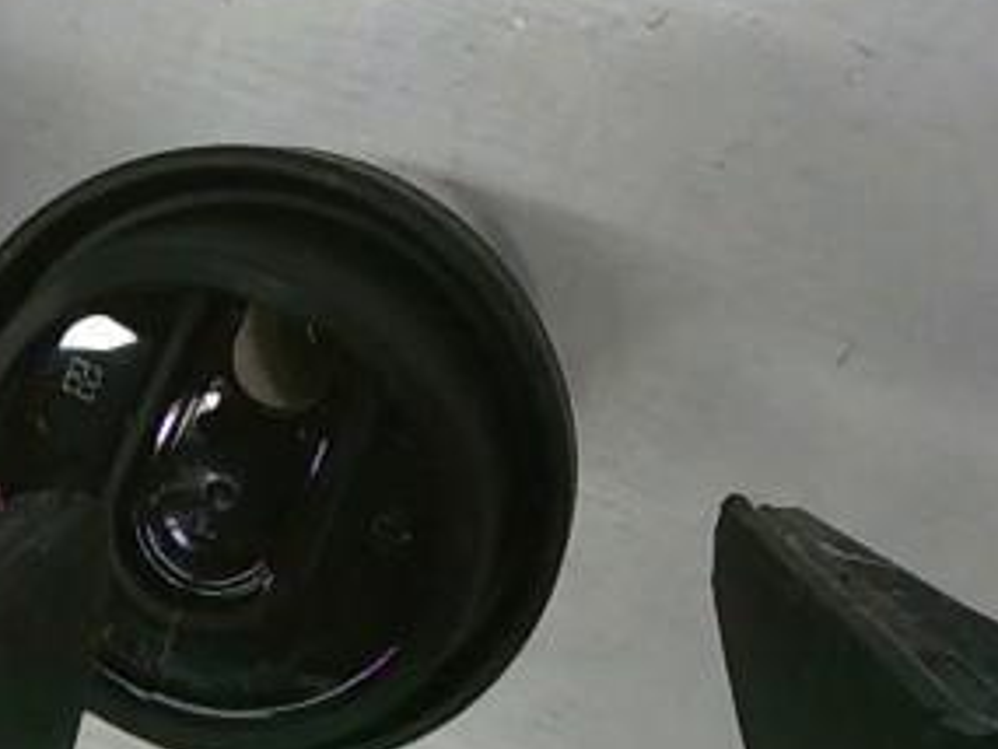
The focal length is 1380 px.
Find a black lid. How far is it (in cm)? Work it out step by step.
Position in the image: (264, 348)
Edge pixels: (65, 197), (475, 693)
Size in the image = sqrt((475 - 65)**2 + (693 - 197)**2) = 644 px
Physical size ~ 8.4 cm
Distance from the camera = focal length * physical size / size in the image = 1380 * 8.4 / 644 = 18.0 cm
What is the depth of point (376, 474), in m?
0.170
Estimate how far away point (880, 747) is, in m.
0.099
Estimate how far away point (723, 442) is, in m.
0.267
